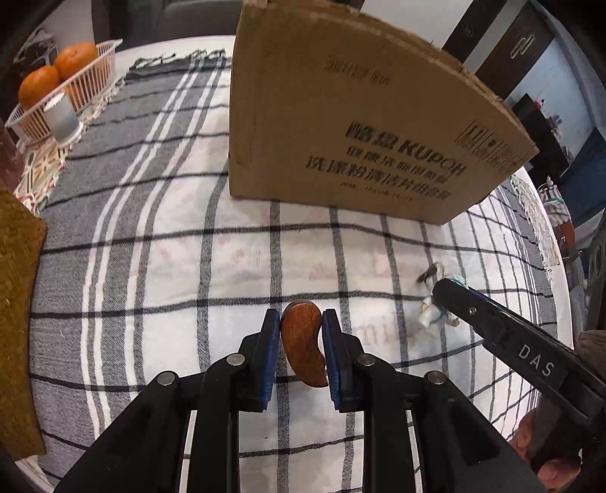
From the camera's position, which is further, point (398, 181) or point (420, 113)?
point (398, 181)

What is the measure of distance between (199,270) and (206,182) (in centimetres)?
8.0

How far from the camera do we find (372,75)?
0.266 ft

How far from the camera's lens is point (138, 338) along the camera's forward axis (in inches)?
5.09

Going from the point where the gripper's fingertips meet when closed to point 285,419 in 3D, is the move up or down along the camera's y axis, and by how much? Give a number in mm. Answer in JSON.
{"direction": "down", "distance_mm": 78}

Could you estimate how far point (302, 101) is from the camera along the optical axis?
9.9cm

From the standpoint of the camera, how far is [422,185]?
16.3cm

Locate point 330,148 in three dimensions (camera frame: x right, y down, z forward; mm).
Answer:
(19, -68, 132)

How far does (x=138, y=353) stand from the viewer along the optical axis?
0.125 m

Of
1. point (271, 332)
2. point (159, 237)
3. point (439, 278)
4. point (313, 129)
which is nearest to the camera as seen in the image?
point (271, 332)

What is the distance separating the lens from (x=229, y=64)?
27.2 centimetres

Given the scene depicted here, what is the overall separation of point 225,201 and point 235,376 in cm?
14.8

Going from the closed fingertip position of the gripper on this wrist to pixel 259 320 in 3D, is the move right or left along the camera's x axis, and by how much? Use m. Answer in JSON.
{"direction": "left", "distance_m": 0.028}

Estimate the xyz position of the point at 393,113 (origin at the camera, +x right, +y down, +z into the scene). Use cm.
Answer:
(5.1, -7.9, 10.2)

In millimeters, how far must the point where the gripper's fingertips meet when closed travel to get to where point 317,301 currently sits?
42

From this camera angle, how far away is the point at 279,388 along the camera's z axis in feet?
0.465

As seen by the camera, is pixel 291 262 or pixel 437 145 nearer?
pixel 437 145

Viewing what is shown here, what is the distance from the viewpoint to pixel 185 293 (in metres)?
0.150

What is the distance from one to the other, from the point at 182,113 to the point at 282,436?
0.331 metres

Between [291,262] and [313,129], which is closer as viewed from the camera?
[313,129]

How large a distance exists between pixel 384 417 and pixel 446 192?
187 millimetres

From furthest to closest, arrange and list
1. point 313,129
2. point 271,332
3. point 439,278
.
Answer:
point 439,278 > point 313,129 > point 271,332

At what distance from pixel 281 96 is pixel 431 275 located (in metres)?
0.184

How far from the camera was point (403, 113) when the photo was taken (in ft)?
0.331

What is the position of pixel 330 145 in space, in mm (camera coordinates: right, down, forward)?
(18, -68, 129)

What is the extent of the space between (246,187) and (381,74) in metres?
0.124

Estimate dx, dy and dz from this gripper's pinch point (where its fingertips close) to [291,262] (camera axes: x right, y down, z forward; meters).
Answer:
(-0.006, -0.032, 0.046)
